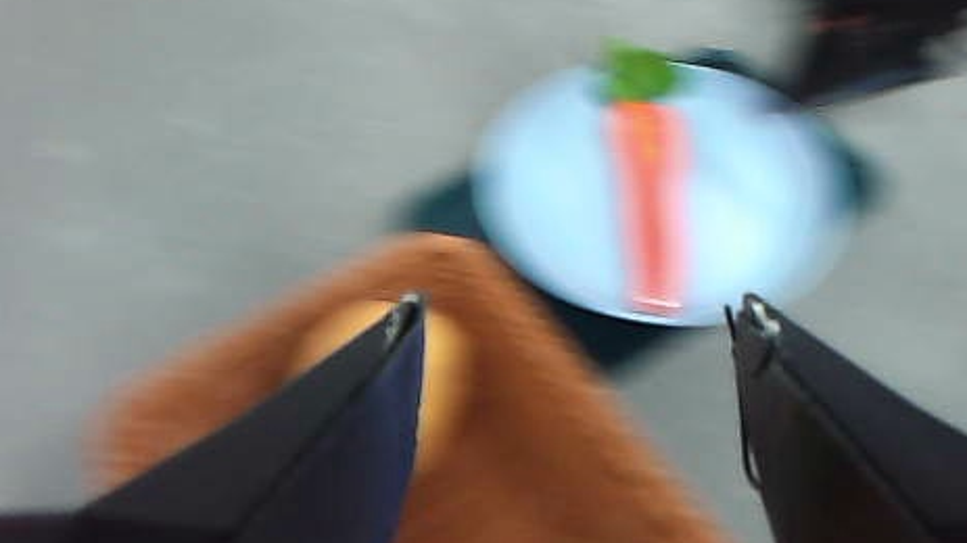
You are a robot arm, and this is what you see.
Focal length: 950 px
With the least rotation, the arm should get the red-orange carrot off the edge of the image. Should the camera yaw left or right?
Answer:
Left.
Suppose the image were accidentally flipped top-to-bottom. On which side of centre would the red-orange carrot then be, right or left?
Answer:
Right.
